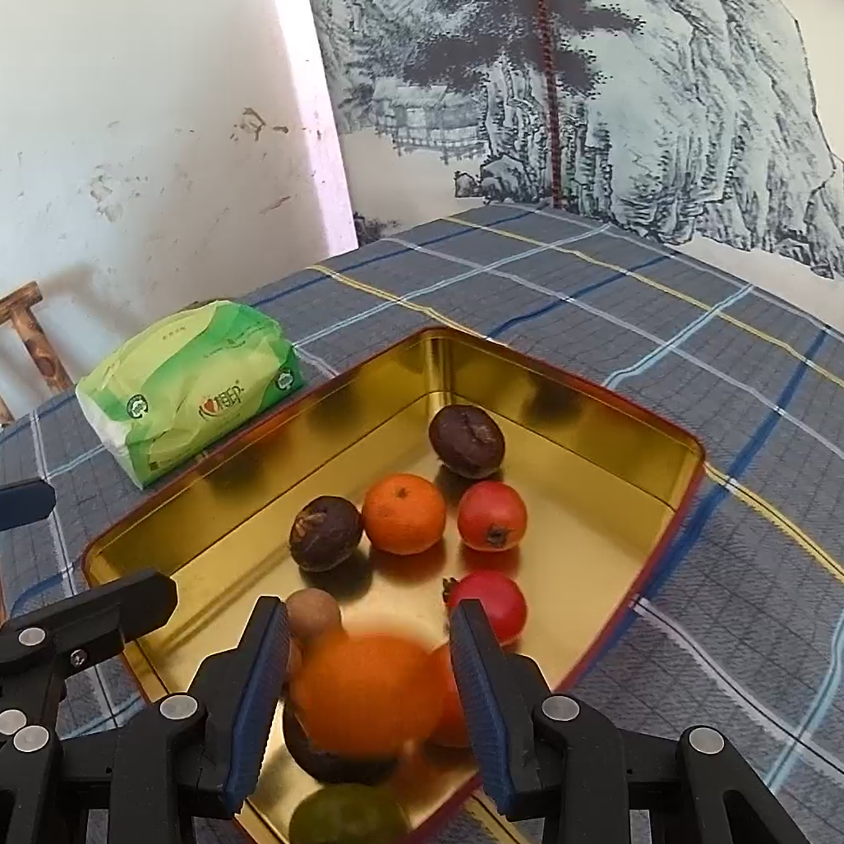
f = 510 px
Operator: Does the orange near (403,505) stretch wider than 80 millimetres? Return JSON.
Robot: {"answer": false}
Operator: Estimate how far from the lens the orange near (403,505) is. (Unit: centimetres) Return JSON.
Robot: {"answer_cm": 21.7}
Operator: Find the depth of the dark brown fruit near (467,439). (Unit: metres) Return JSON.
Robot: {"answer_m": 0.243}
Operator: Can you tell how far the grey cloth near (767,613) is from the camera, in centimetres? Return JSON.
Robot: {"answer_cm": 17.4}
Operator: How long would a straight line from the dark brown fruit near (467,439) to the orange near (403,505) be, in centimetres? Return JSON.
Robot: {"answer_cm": 5.2}
